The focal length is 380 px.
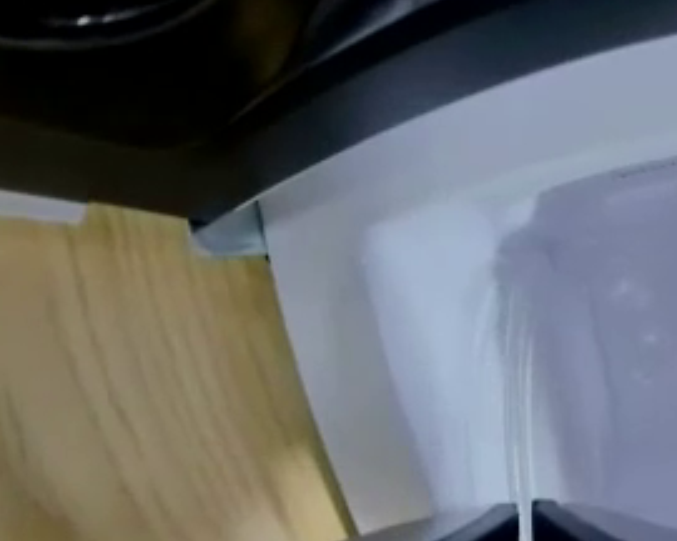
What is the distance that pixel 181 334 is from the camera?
107 millimetres

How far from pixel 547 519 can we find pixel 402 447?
42 millimetres

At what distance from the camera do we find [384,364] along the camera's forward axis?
0.088 meters

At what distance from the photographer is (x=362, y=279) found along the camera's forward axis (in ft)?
0.291

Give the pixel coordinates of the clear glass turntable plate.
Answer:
(540, 414)

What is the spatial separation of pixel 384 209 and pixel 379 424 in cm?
5.1

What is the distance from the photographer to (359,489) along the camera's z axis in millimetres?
99

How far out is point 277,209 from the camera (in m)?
0.101

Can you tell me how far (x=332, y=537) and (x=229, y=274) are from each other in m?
0.089

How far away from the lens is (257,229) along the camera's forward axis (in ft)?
0.349

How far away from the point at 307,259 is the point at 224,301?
3.3 cm

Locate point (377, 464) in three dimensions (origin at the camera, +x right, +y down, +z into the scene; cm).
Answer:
(0.7, 5.0, 9.2)

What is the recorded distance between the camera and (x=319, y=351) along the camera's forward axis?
9.8 cm

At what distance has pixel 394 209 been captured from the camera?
8.3 centimetres

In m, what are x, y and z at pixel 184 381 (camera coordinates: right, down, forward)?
(-0.041, 0.027, 0.103)
